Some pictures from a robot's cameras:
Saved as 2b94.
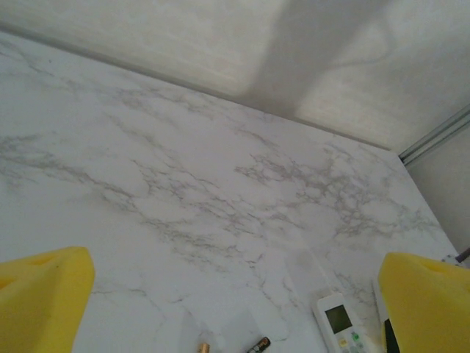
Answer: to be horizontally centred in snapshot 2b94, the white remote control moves left.
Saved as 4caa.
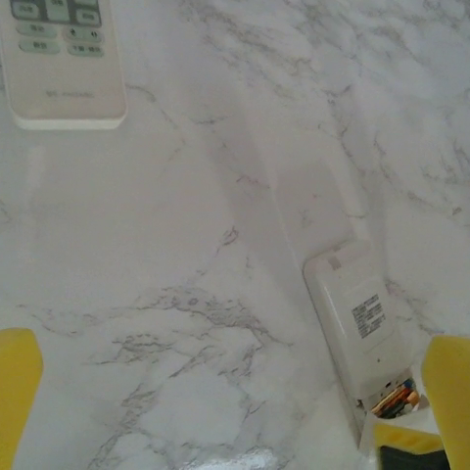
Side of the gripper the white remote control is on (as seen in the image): left
